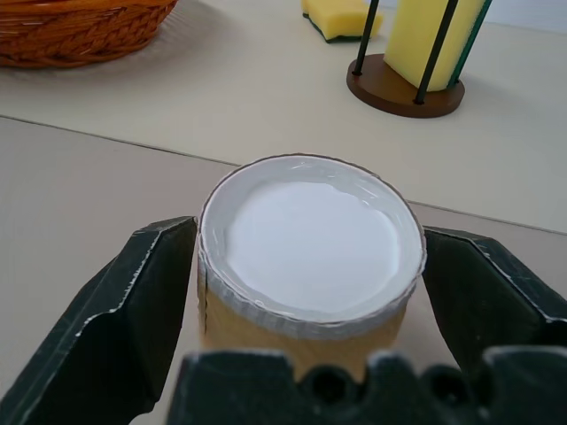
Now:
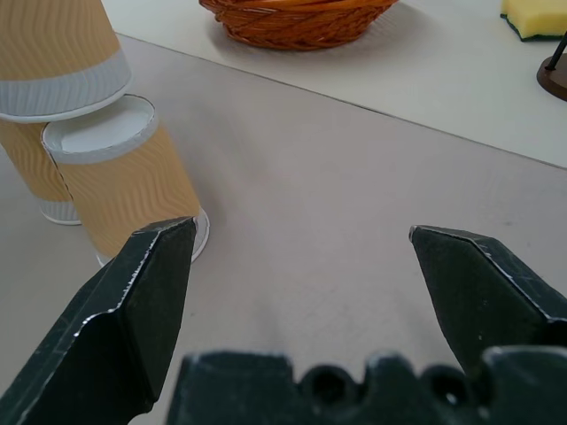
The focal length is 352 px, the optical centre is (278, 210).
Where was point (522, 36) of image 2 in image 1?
[326, 37]
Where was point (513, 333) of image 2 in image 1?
on the gripper
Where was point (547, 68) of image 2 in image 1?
[354, 73]
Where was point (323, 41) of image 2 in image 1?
[91, 53]
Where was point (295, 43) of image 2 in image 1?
[48, 59]
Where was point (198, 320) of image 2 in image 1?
out of view
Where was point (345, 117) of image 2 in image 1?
[122, 165]
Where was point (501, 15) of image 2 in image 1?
[304, 14]
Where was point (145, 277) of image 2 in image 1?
on the gripper
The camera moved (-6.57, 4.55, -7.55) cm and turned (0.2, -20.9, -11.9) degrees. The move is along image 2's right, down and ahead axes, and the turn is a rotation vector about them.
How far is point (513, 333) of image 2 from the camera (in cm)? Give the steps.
In image 1: it moves with the camera, so can't triangulate
Depth ~ 6.4 cm
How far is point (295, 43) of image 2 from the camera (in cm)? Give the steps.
In image 1: (48, 59)
Lens distortion: small
With the camera's turn undone = (48, 59) rotated by (-0.2, 20.9, 11.9) degrees = (230, 54)
Parallax in x = 230 - 295 = -65 px
Pixels from centre = 230 - 278 = -48 px
Depth = (focal length * move right - pixels from centre * move ahead) / parallax = (352 * (-6.57) - (-48) * (-7.55)) / (-65) = (-2312.64 - 362.4) / (-65) = -2675.04 / (-65) = 41.2 cm
